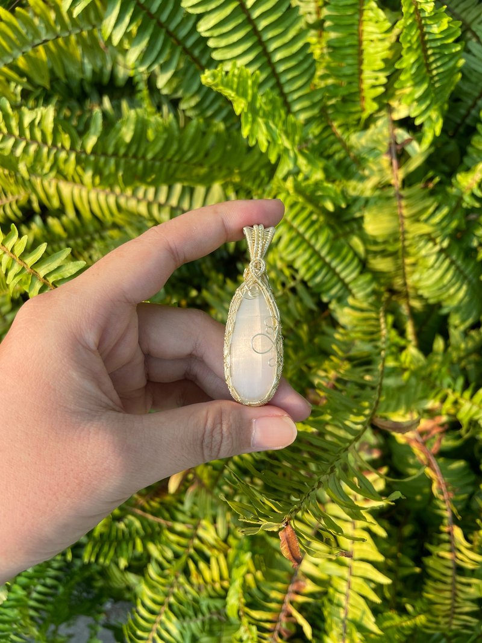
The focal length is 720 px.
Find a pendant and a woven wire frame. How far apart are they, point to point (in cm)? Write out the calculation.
Pendant: at (253, 329), depth: about 24.6 cm
Woven wire frame: at (266, 290), depth: about 25.3 cm
Difference across the image: about 1.4 cm
Depth difference = 25.3 - 24.6 = 0.7 cm
Straight-line distance = sqrt(difference across the image^2 + depth difference^2) = sqrt(1.4^2 + 0.7^2) = 1.6 cm
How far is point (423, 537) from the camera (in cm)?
35.5
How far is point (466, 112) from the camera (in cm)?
31.4
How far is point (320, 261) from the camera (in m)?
0.316
